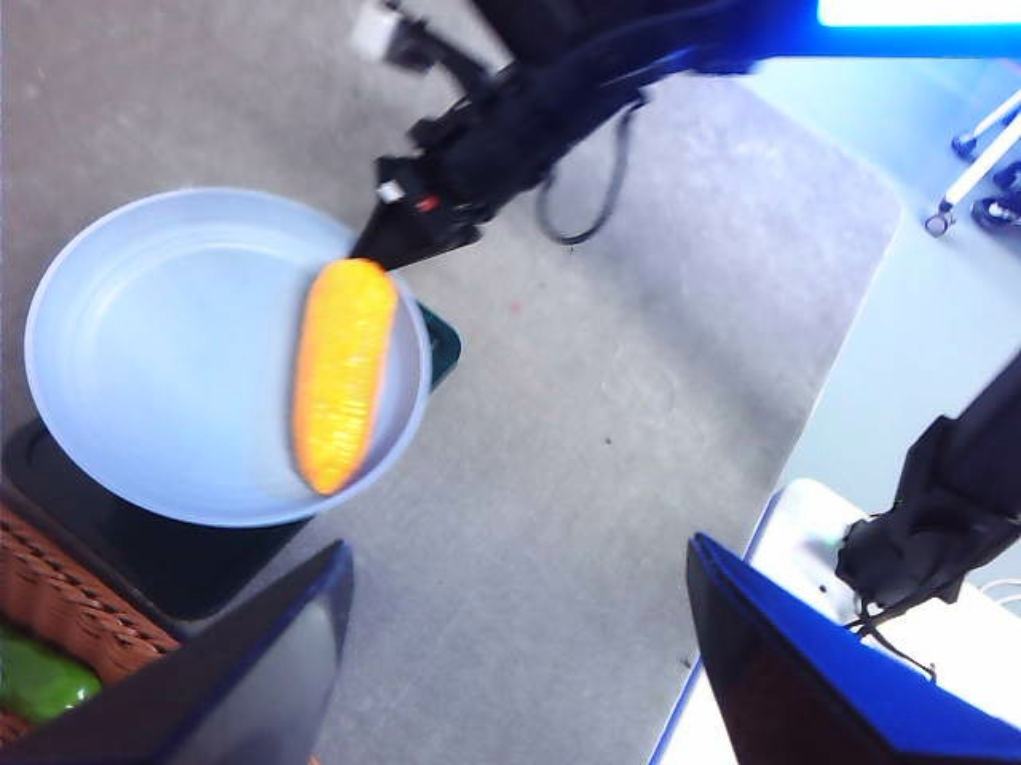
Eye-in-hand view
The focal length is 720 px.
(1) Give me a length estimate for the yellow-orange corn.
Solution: About 5.3 in.
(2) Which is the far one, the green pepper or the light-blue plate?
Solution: The light-blue plate.
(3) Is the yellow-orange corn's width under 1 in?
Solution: No.
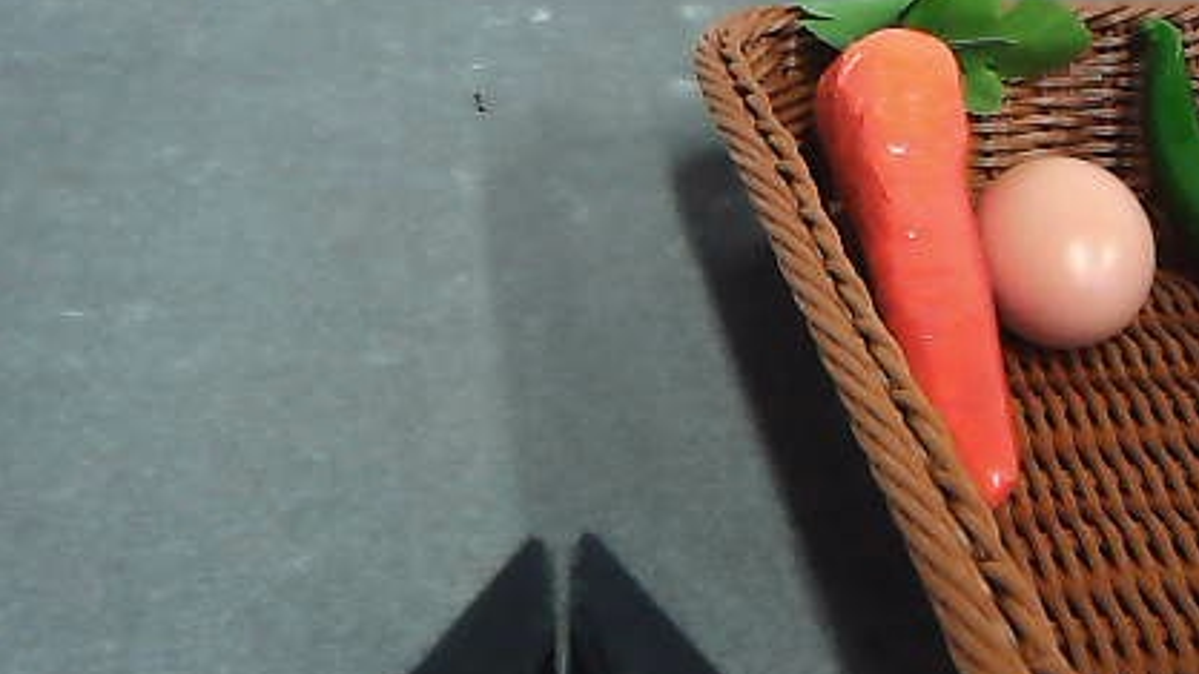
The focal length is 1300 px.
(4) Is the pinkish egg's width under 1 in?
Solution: No.
